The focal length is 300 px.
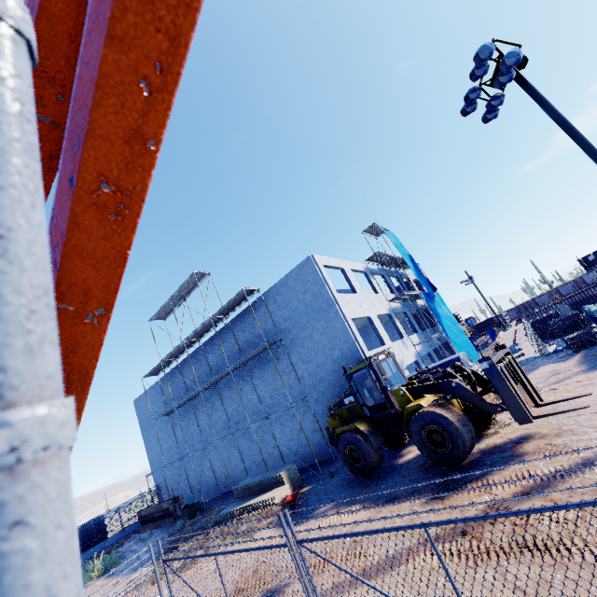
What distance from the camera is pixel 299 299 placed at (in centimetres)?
1966

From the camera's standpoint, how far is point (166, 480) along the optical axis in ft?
96.8

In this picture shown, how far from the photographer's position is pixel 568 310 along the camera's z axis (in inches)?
1268

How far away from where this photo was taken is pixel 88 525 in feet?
82.0

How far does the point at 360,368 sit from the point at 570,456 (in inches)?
272

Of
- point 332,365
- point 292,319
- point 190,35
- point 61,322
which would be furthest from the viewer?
point 292,319

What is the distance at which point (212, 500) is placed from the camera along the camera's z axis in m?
24.3

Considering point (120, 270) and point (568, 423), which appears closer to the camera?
point (120, 270)

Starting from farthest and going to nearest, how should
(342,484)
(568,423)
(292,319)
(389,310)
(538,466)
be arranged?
(389,310) → (292,319) → (342,484) → (568,423) → (538,466)

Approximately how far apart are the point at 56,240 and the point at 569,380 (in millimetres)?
17512

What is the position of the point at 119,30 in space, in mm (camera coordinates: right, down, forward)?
(-198, -297, 330)

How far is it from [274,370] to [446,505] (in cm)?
1421

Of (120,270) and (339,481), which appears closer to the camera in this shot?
(120,270)

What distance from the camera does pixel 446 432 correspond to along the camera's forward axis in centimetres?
966

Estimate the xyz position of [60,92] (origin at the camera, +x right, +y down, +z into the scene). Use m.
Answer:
(-0.46, -0.39, 0.57)

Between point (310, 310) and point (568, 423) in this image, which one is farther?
point (310, 310)

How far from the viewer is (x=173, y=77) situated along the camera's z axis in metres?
0.39

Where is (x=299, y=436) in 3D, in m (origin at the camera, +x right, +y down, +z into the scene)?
(0.09, 9.10, 19.75)

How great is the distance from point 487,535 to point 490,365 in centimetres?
465

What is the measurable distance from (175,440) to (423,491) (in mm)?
25859

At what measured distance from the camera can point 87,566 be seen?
18484 millimetres

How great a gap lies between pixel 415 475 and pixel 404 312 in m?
18.0

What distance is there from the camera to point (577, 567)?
4613 millimetres
